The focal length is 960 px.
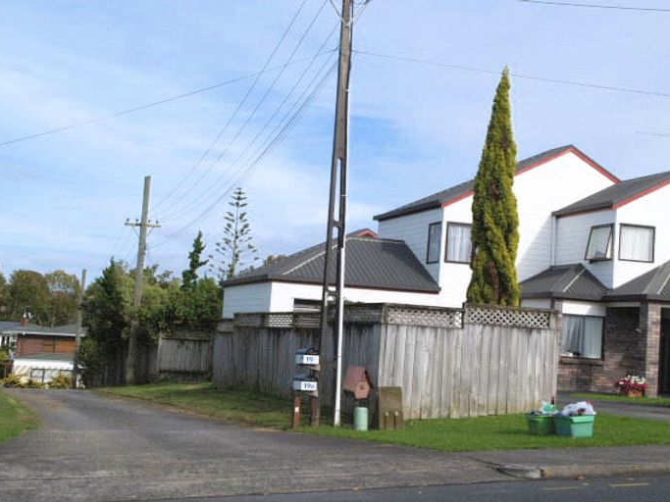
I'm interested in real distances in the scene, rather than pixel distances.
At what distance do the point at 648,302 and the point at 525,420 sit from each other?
12830 millimetres

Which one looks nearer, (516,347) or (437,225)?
(516,347)

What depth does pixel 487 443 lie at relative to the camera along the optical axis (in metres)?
15.2

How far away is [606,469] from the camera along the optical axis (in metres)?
12.5

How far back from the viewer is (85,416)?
2140cm

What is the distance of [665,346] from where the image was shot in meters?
33.3

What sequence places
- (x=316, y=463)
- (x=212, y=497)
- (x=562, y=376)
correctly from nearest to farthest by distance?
(x=212, y=497), (x=316, y=463), (x=562, y=376)

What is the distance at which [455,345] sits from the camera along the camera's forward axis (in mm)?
20243

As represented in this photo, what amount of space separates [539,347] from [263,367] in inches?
331

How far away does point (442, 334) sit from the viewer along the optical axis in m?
20.1

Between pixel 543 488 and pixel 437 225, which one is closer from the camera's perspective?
pixel 543 488

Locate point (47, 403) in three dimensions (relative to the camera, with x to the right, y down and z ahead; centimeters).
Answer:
(-782, 415, 2627)

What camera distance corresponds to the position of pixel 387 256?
36847 mm

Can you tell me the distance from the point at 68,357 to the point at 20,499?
230 ft

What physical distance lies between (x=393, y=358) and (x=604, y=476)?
24.8ft

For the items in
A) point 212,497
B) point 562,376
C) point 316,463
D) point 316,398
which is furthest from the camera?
point 562,376

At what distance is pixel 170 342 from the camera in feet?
122

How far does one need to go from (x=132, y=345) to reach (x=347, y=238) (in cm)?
1048

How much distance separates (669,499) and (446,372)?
32.3ft

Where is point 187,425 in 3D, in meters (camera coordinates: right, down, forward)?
(-2.99, 3.54, 19.60)

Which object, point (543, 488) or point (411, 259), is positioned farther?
point (411, 259)

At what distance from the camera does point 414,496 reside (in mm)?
10745

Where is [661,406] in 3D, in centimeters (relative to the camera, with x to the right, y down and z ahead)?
(844, 402, 2468)
